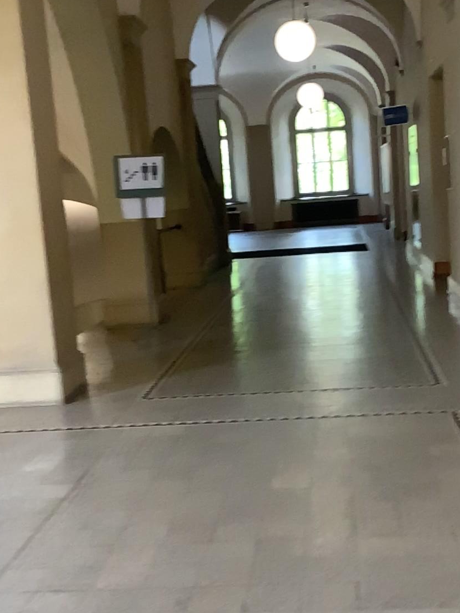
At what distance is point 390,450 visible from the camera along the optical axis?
4.83 meters

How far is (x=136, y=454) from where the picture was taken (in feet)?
16.3

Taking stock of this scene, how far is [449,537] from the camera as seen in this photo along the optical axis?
3666 mm

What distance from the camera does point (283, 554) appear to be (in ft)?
11.8

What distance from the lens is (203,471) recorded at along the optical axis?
4.65 meters

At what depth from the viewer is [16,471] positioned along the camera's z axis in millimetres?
4788

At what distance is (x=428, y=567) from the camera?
341 cm

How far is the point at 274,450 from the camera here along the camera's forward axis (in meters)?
4.93
